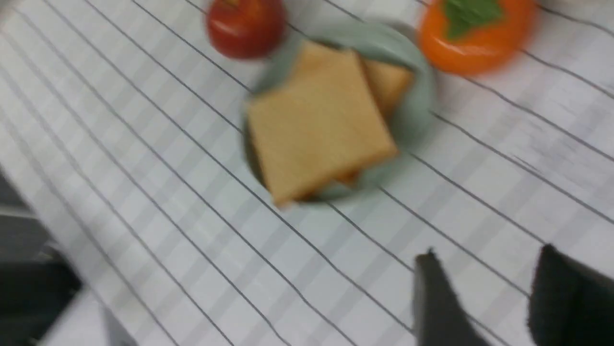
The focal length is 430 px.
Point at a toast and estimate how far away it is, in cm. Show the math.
Location: (318, 129)
Opposite edges: (257, 155), (374, 101)
Apparent size = √((374 - 257)² + (155 - 101)²) = 129 px
True size ≈ 11.9 cm
Distance = focal length × true size / apparent size = 430 × 11.9 / 129 = 39.7 cm
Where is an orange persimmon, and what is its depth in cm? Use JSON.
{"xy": [474, 32], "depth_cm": 32.3}
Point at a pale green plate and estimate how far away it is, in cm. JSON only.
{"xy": [382, 44], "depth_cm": 40.5}
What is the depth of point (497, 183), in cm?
35.4
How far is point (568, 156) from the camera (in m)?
0.337
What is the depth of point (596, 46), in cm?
34.1
